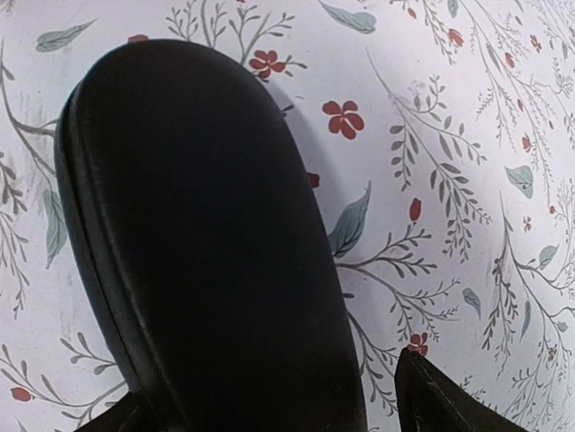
In this picture, how far from the camera is the spot at pixel (459,188)?
13 centimeters.

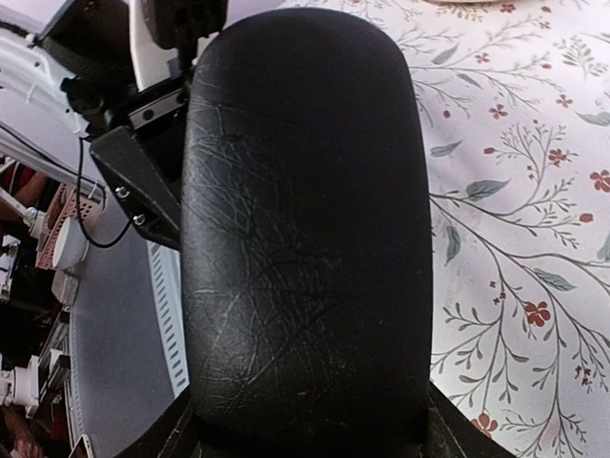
In this picture, how far from the camera is the spot at pixel (335,132)?
7 centimeters.

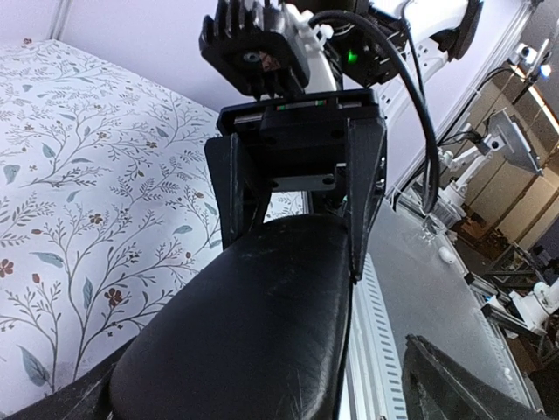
In this picture, how far from the camera is the spot at pixel (244,78)?
12 centimeters.

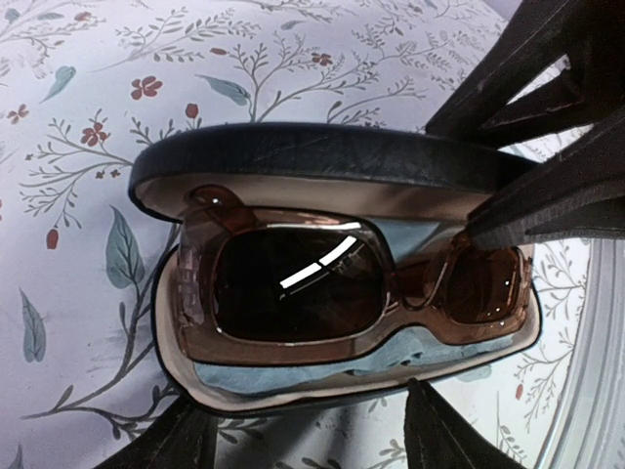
In this picture, how far from the camera is the spot at pixel (524,45)?
6 centimeters.

